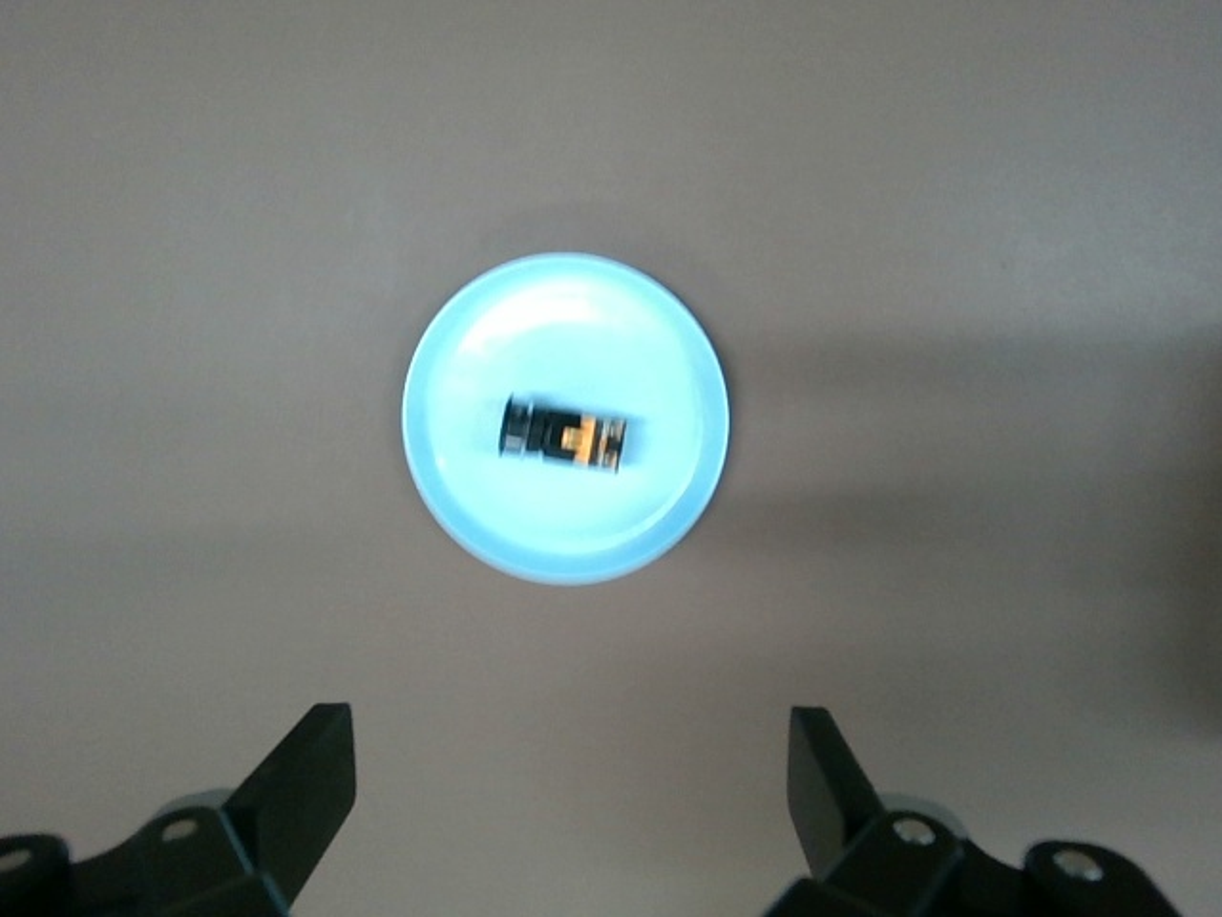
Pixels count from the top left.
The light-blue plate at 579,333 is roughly 18.5 centimetres across.
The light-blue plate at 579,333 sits 42.1 centimetres from the camera.
